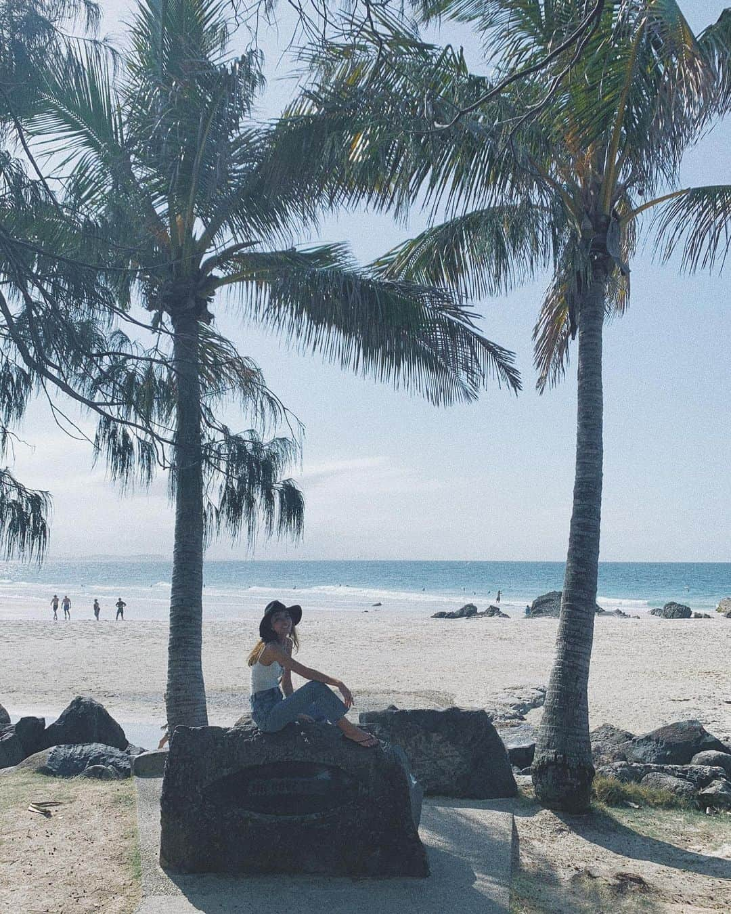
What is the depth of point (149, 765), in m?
7.45
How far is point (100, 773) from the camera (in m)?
7.69
